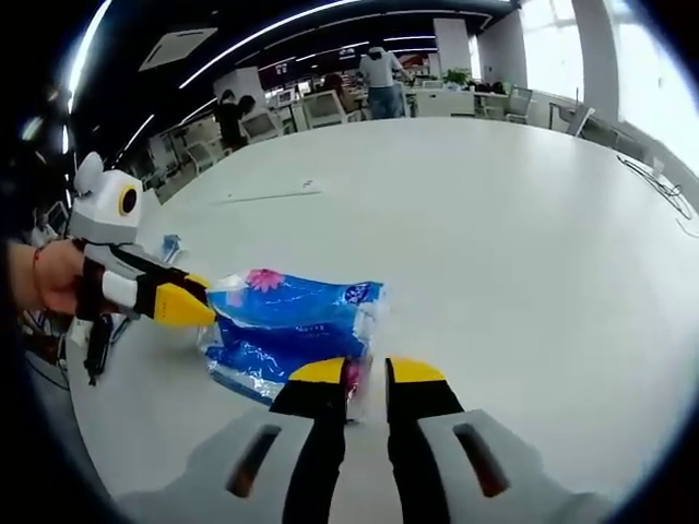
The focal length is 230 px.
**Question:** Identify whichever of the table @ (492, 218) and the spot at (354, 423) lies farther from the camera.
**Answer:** table @ (492, 218)

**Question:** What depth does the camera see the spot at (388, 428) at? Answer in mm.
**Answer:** 104

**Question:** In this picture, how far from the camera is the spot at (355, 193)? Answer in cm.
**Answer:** 31.6

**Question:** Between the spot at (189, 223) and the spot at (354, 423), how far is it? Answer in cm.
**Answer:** 47.8

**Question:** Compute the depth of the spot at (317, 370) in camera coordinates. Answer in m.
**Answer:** 0.088

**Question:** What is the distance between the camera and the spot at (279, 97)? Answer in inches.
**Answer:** 112.1

